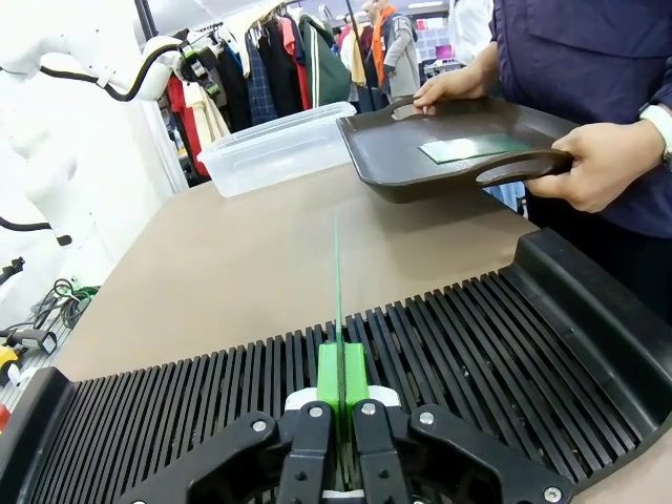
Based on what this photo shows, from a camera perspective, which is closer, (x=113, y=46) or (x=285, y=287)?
(x=285, y=287)

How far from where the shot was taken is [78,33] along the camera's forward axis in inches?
25.01

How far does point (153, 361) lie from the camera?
0.319 metres

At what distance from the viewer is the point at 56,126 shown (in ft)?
2.487

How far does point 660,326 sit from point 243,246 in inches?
18.71

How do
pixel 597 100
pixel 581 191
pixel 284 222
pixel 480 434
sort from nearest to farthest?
pixel 480 434 → pixel 581 191 → pixel 597 100 → pixel 284 222

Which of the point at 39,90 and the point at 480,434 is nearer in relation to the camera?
the point at 480,434

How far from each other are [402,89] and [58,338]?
307.4 centimetres

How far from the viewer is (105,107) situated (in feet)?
5.029

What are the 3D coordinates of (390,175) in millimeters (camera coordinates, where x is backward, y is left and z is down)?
(-402, -57, -93)

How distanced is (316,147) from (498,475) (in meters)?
0.694

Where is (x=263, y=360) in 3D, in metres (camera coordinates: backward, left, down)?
(-0.277, 0.056, 0.076)

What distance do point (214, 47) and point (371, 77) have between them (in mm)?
2909

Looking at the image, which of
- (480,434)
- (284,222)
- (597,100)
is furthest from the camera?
(284,222)

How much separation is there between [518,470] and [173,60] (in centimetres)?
98.0

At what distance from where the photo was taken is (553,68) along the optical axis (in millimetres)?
361

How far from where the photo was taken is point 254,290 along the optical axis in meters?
0.393

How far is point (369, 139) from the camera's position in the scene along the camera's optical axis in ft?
1.848

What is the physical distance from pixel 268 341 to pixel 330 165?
523 mm

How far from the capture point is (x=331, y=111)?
2.715 feet

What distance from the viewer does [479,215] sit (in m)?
0.412

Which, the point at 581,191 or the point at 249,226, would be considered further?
the point at 249,226

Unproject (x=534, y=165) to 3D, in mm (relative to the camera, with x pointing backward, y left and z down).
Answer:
(-298, -175, -85)
